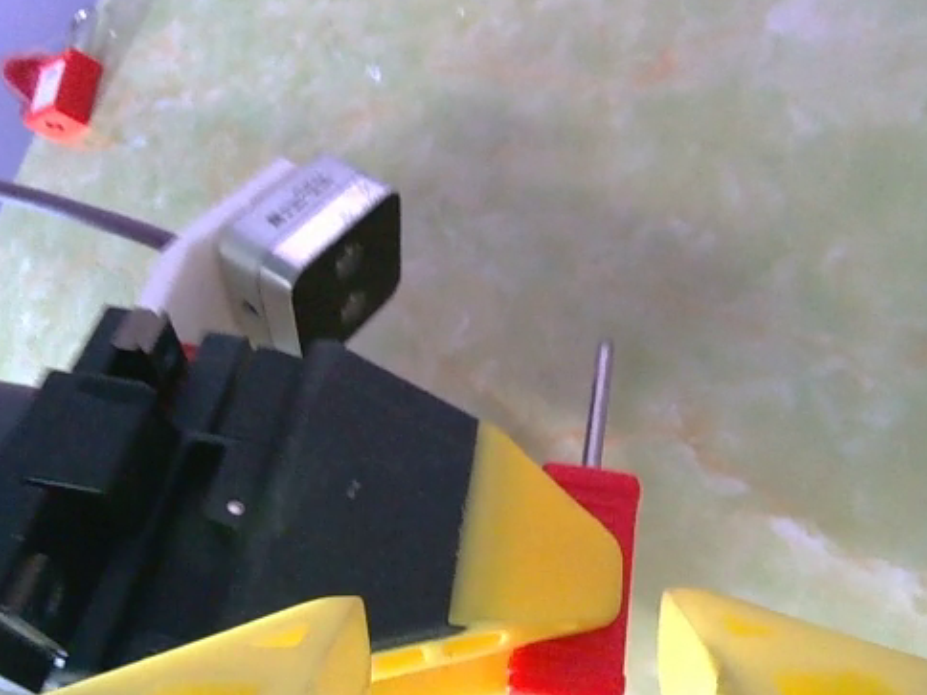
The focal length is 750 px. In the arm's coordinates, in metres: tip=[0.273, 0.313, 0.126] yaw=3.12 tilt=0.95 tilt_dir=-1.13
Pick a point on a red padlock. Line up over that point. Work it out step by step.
Red padlock: pixel (575, 676)
Going straight down, the gripper lands at: (760, 627)
Gap right in the image ≈ -0.014 m
Gap up in the image ≈ -0.007 m
Image right, in the arm's axes = (cos(yaw), sin(yaw)) = (cos(3.12), sin(3.12)) = (-1.000, 0.022)
Image up, in the arm's axes = (-sin(yaw), cos(yaw)) = (-0.022, -1.000)
Move = gap right * image right + gap up * image up = -0.014 * (-1.000, 0.022) + (-0.007) * (-0.022, -1.000) = (0.014, 0.007) m
Target = tip + move = (0.273, 0.313) + (0.014, 0.007) = (0.287, 0.320) m
Distance to move = sqrt(0.014^2 + 0.007^2) = 0.016 m
Lined up before moving (within 0.02 m)? 0.016 < 0.02, so yes
